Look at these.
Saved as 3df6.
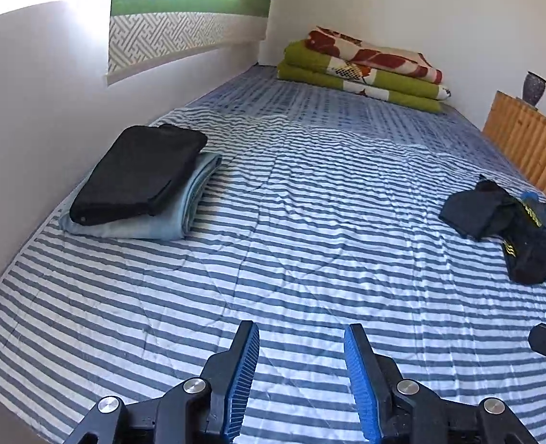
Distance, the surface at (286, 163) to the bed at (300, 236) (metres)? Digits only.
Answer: 0.257
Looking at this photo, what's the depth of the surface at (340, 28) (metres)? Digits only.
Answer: 1.698
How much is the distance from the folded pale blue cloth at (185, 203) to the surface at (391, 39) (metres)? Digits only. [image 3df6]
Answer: 1.928
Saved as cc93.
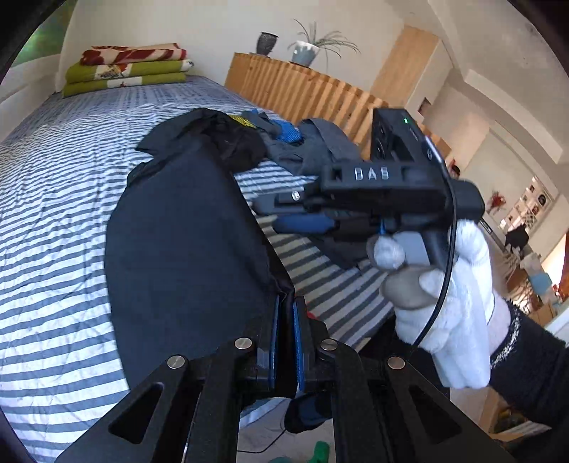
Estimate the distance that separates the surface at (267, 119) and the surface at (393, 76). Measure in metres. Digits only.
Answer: 3.598
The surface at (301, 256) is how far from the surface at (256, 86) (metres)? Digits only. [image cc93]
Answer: 1.166
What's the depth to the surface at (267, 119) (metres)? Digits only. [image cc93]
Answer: 0.626
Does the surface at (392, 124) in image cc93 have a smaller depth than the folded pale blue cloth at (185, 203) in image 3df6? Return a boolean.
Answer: true
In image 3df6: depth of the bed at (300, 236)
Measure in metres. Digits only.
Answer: 0.494
